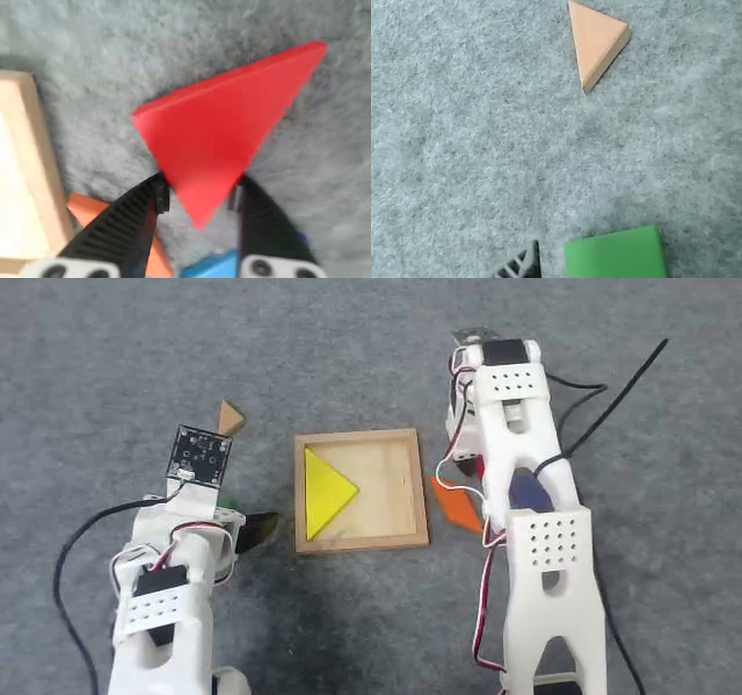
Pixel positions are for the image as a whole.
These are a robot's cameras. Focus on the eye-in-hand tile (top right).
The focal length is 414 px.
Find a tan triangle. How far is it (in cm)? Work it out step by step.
Location: (598, 37)
Edges: (574, 47), (628, 38)
Span in pixels = √((628 − 574)² + (47 − 38)²) = 55 px
Physical span ≈ 2.4 cm
Distance = focal length × physical span ÷ span in pixels = 414 × 2.4 ÷ 55 = 18.1 cm
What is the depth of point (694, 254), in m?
0.149
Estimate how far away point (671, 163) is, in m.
0.160
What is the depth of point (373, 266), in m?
0.188
